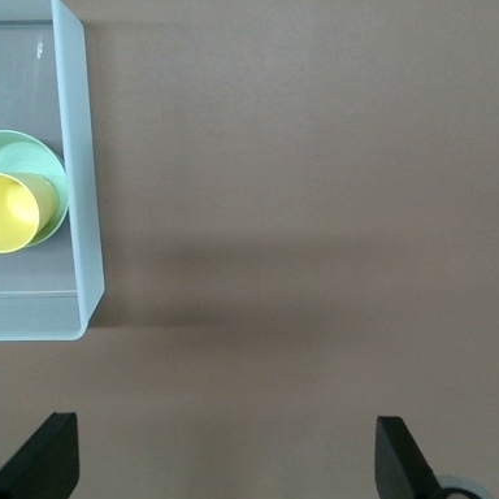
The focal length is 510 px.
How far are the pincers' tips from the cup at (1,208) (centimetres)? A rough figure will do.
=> 44 centimetres
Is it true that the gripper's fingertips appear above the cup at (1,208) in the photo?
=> no
